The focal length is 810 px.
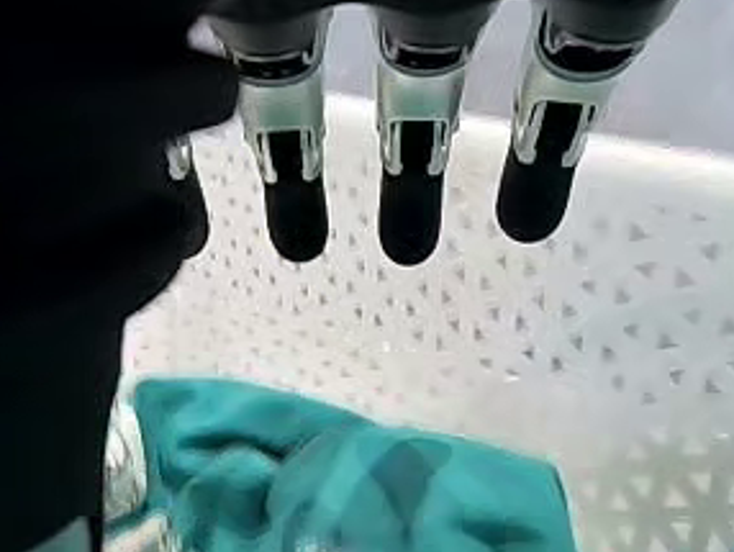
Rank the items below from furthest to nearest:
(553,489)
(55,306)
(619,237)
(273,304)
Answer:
(273,304) → (619,237) → (553,489) → (55,306)

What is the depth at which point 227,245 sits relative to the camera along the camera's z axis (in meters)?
0.354

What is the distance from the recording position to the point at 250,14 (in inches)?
4.19

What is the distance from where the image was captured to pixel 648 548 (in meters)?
0.241

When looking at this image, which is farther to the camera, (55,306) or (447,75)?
(447,75)

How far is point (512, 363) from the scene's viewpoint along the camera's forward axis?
0.275 m

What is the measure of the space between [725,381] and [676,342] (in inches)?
0.67

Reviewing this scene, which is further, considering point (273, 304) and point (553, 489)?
point (273, 304)

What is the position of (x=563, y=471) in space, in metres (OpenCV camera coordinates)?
(0.065, 0.063, 0.262)

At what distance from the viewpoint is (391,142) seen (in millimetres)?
174

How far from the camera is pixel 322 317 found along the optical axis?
1.084 feet

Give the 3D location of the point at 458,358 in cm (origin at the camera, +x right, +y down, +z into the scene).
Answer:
(3.2, 2.9, 29.0)

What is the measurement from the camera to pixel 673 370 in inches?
9.29

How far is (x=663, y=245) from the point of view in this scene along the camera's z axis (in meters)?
0.236

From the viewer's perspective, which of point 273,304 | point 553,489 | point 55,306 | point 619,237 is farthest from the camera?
point 273,304

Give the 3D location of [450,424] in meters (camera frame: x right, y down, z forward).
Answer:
(0.031, 0.054, 0.293)

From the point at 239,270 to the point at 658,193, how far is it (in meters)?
0.179

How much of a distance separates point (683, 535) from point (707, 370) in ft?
0.162

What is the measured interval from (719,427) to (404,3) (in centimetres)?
17.4

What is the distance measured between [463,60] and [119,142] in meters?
0.114

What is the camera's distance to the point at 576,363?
0.847ft

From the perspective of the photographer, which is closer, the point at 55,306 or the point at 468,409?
the point at 55,306

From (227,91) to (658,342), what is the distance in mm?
196
